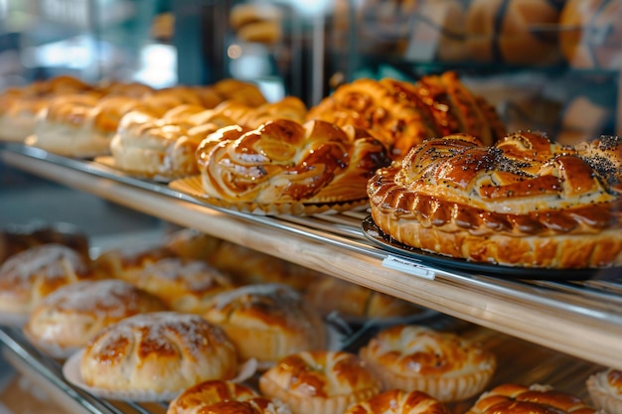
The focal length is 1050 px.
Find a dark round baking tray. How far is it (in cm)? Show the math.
Pixel: (482, 267)
Edge pixels: (363, 233), (621, 277)
Apparent span = sqrt((621 - 363)**2 + (277 - 233)**2) = 262 px
Actual span ~ 22.0 cm
Depth = focal length * actual span / apparent span = 1050 * 22.0 / 262 = 88.2 cm
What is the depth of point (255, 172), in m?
1.067
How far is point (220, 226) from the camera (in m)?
1.108
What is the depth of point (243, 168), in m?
1.069
